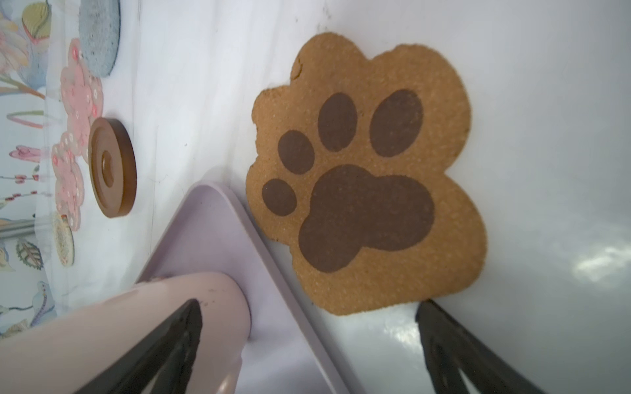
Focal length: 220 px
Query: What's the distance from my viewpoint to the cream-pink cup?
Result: 0.103 m
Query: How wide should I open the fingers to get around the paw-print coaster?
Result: 0.112 m
